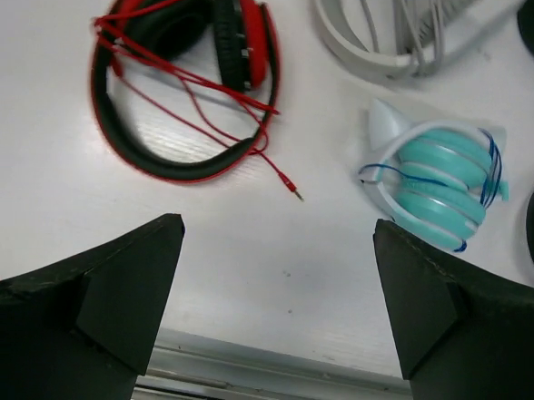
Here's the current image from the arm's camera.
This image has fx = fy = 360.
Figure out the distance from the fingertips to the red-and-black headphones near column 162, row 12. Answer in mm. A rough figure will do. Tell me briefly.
Around 221 mm to the red-and-black headphones near column 162, row 12.

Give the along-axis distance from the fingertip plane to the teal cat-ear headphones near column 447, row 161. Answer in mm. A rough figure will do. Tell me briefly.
Approx. 142 mm.

